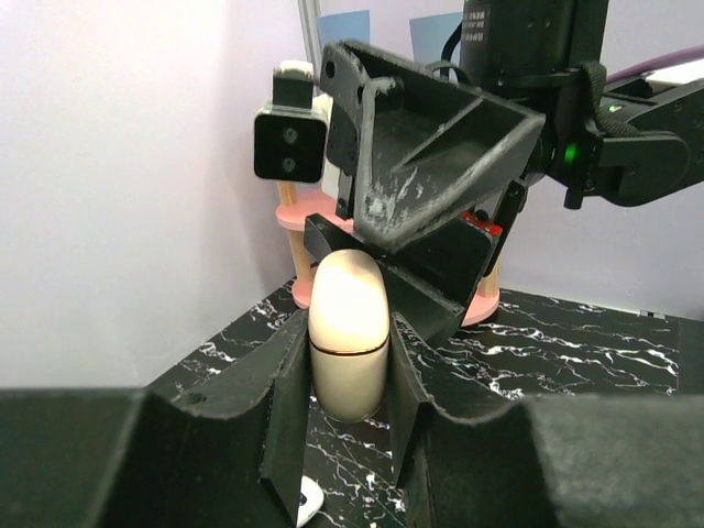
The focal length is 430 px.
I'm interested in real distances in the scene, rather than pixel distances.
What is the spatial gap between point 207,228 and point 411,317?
641 mm

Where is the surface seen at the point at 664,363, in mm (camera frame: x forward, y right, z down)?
(596, 438, 134)

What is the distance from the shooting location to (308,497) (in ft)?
1.536

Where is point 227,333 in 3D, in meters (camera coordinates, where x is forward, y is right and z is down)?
(0.801, -0.237, 0.123)

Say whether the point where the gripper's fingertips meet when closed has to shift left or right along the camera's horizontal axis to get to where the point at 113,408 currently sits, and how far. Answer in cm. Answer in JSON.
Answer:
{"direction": "left", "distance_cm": 1.7}

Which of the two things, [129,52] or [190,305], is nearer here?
[129,52]

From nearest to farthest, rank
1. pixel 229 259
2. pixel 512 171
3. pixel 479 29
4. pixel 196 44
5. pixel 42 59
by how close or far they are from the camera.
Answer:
pixel 512 171 → pixel 479 29 → pixel 42 59 → pixel 196 44 → pixel 229 259

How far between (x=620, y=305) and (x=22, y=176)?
0.909m

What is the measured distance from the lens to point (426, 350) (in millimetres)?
107

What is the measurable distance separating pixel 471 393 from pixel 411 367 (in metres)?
0.017

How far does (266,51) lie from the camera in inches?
30.85

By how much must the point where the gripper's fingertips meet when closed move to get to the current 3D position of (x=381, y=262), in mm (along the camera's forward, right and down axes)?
(50, 15, -22)

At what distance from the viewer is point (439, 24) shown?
59.2cm

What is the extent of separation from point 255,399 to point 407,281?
12.6cm

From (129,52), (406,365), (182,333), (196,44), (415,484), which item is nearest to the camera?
(415,484)

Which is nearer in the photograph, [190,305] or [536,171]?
[536,171]

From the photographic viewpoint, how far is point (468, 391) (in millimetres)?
82

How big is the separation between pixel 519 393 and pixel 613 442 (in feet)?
2.003

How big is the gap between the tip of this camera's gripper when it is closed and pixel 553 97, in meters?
0.166

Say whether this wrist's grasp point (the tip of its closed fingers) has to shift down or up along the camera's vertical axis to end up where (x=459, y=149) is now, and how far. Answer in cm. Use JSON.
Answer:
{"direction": "up", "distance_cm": 6.2}

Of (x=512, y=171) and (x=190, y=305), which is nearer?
(x=512, y=171)

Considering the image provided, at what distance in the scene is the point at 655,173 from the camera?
226 mm

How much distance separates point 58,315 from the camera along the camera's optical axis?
1.872 feet

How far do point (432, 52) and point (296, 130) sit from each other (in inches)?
18.18

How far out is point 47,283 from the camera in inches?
21.74

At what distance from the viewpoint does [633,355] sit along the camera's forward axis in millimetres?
616

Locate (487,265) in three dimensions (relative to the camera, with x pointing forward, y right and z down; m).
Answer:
(0.194, 0.061, -0.001)
